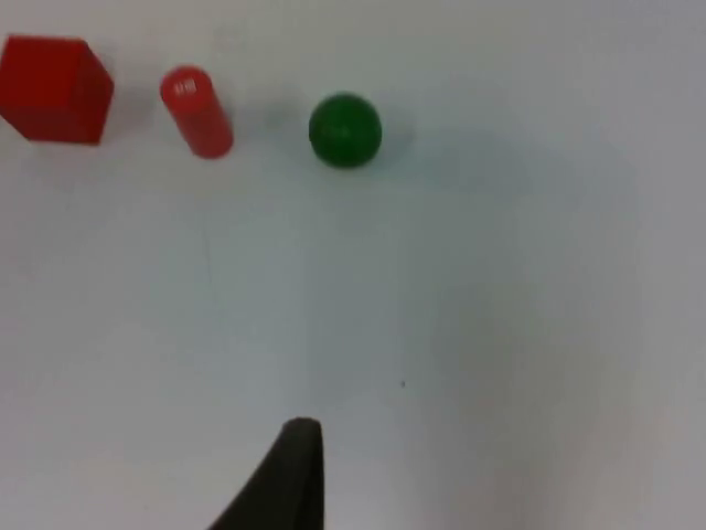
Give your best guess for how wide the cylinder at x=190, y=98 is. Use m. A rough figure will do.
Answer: 0.03 m
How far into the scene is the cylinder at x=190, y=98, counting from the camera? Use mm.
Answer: 371 mm
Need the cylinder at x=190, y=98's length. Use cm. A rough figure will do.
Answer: 6 cm
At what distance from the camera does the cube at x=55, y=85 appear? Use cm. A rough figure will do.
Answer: 39 cm
